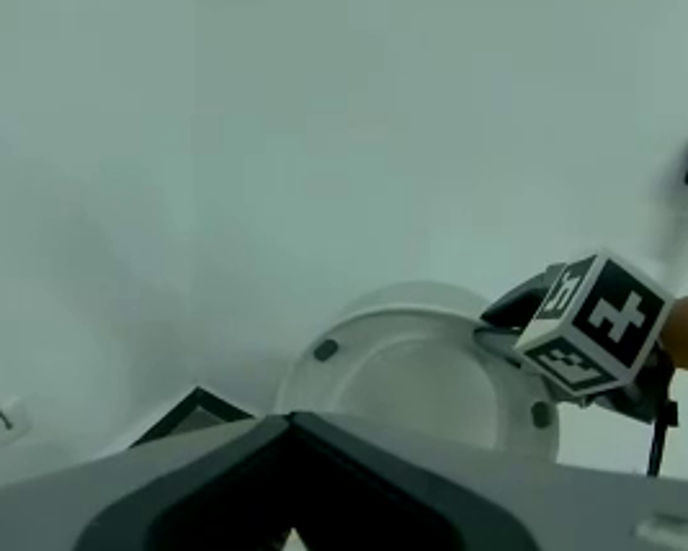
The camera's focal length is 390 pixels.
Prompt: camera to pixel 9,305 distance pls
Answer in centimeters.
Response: Around 53.5 cm

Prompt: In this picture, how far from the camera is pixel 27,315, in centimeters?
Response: Around 57.7 cm

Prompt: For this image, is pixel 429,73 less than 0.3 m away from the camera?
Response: No

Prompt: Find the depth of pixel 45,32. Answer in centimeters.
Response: Around 43.8 cm

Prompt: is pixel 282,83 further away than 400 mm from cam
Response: Yes

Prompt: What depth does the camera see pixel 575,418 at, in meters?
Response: Around 0.801 m

